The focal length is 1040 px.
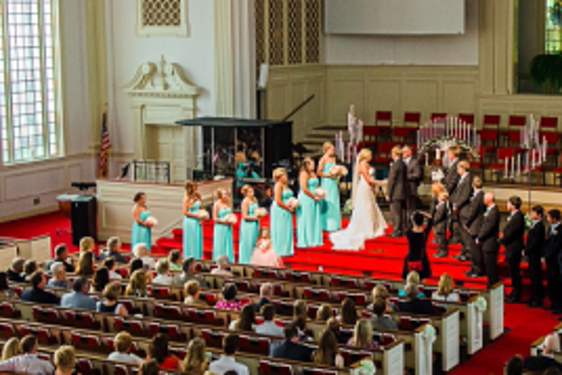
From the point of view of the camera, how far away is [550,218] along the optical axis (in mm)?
12921

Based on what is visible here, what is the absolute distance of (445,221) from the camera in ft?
46.4

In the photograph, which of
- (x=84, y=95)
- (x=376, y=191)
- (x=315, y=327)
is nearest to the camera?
(x=315, y=327)

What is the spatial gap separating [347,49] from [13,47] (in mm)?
7367

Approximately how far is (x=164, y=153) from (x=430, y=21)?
6253mm

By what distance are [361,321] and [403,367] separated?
1043 millimetres

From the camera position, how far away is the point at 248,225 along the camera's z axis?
1483 centimetres

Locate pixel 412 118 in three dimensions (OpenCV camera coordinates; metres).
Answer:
(2.83, -1.50, 22.31)

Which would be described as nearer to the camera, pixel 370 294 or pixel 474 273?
pixel 370 294

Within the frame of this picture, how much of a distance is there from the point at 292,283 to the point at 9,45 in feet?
33.8

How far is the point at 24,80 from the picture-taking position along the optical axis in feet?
67.1

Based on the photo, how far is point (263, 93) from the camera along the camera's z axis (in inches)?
840

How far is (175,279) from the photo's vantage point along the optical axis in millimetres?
12092

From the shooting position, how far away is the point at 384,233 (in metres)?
16.1

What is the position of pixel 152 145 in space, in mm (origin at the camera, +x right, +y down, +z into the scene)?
(-2661, -874, 21904)

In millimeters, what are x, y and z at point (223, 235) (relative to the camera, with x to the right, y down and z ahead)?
(-822, 695, 15144)

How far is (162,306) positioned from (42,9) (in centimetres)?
1141

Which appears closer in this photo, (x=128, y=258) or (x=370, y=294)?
(x=370, y=294)

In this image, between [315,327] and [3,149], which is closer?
[315,327]

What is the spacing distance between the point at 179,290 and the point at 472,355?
3.34 meters

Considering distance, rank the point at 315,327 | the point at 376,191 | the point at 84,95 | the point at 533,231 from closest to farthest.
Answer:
1. the point at 315,327
2. the point at 533,231
3. the point at 376,191
4. the point at 84,95

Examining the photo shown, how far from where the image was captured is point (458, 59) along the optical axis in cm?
2242

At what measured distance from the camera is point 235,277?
41.5ft
